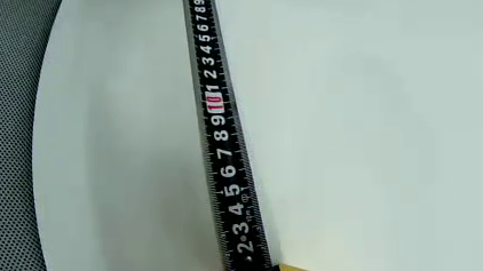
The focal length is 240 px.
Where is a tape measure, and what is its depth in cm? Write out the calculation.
Location: (231, 185)
Opposite edges: (200, 134), (240, 126)
Apparent span = √((240 − 200)² + (134 − 126)²) = 41 px
Real span ≈ 2.2 cm
Distance from the camera = focal length × real span / apparent span = 240 × 2.2 / 41 = 12.9 cm
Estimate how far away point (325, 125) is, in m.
0.14
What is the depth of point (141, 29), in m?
0.16
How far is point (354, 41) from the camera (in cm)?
14.9
